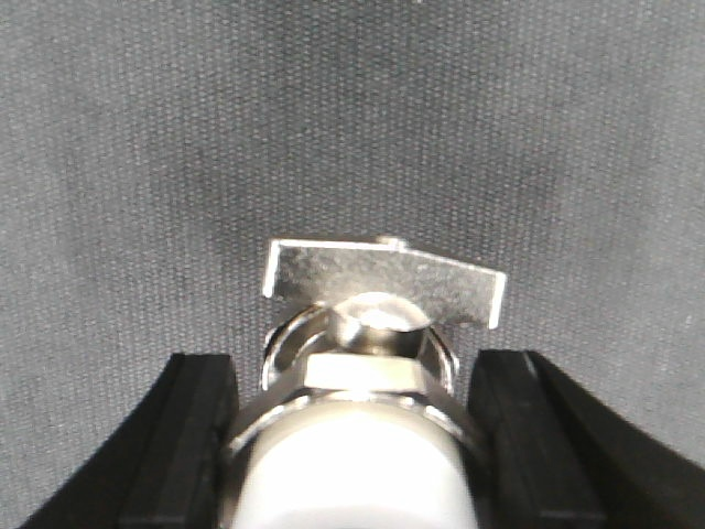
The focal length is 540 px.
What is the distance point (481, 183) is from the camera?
0.165m

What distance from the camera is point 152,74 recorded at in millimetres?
160

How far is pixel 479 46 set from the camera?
0.156 m

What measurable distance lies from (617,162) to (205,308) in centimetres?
13.5

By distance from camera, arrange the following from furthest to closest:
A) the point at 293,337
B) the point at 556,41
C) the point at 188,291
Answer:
the point at 188,291 → the point at 556,41 → the point at 293,337

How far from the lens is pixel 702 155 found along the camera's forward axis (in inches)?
6.30

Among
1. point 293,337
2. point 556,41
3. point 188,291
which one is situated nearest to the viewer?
point 293,337

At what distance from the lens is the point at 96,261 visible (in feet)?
0.572

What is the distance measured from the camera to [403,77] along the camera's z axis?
0.159 meters

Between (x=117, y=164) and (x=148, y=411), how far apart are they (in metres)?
0.098

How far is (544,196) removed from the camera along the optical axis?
0.165 metres

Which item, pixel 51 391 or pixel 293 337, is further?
pixel 51 391

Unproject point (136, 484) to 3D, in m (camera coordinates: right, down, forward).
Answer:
(-0.030, 0.033, 0.076)

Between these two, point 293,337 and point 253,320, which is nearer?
point 293,337

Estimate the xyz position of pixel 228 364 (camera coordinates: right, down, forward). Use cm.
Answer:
(-2.4, 2.3, 10.5)

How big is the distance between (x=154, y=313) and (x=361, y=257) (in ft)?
0.332

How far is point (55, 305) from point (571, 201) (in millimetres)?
166

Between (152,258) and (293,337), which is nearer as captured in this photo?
(293,337)

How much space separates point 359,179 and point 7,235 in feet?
0.369

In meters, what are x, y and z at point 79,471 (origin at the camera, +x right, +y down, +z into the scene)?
(-0.039, 0.033, 0.079)

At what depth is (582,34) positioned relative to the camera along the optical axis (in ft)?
0.504

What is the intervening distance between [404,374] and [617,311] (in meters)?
0.108

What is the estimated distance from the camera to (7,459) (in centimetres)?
19.2
